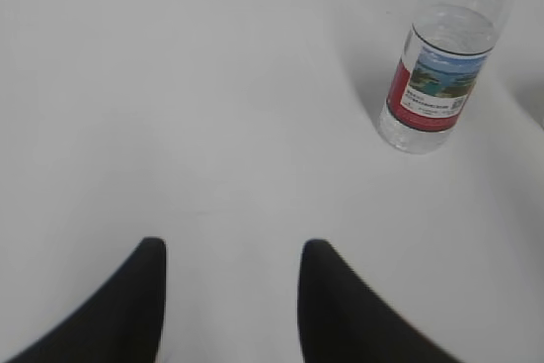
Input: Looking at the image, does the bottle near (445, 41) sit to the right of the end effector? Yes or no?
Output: Yes.
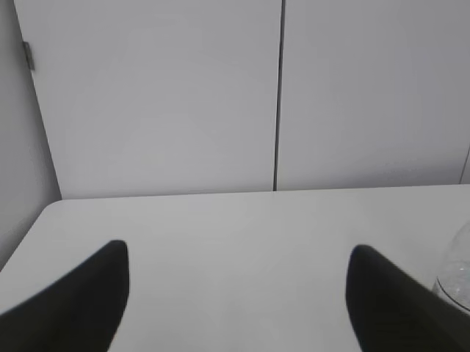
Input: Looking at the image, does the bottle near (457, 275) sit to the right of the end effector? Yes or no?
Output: Yes.
